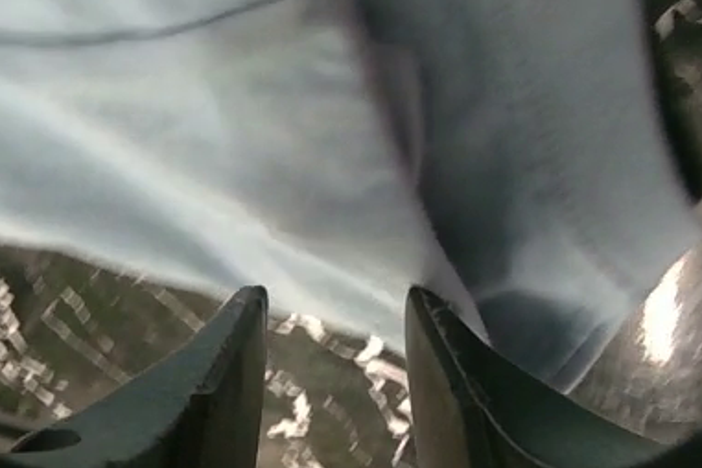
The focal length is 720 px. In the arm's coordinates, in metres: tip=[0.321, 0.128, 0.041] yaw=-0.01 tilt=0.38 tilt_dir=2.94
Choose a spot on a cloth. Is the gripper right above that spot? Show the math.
Cloth: at (214, 26)
Spot straight below the gripper: (359, 251)
Offset right in the picture ≈ -0.031 m
Offset up in the picture ≈ 0.047 m
Picture right, in the arm's axes = (cos(yaw), sin(yaw)) = (cos(-0.01), sin(-0.01)) = (1.000, -0.010)
Picture up, in the arm's axes = (-sin(yaw), cos(yaw)) = (0.010, 1.000)
Move = offset right × picture right + offset up × picture up = -0.031 × (1.000, -0.010) + 0.047 × (0.010, 1.000) = (-0.031, 0.047) m
Goal = tip + move = (0.321, 0.128) + (-0.031, 0.047) = (0.290, 0.175) m
Length of the move = √((-0.031)² + 0.047²) = 0.056 m
Lined up (within 0.02 m)? 0.056 ≥ 0.02, so no
